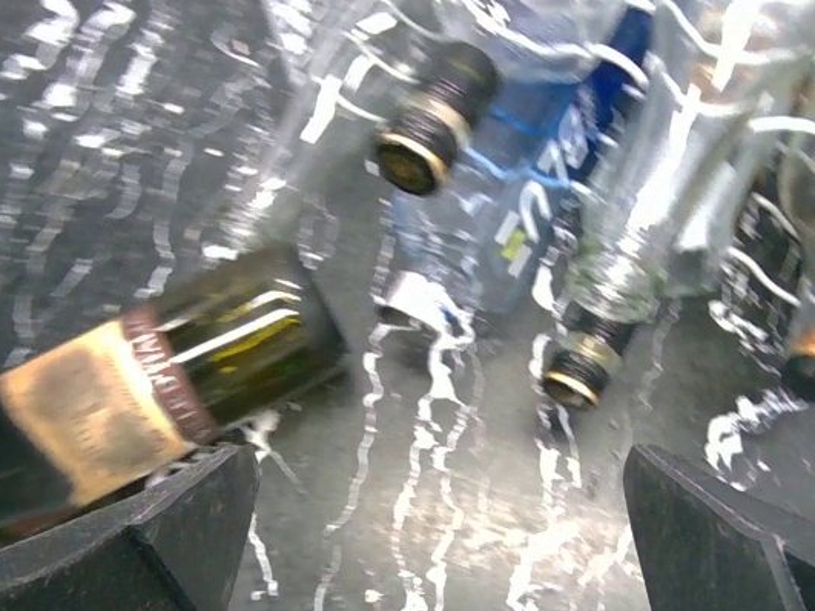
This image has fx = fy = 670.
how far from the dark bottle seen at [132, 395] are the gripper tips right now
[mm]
~200 millimetres

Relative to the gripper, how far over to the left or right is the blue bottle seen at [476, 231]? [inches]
right: 0.7 inches

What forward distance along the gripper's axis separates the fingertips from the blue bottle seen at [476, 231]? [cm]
~16.9 centimetres

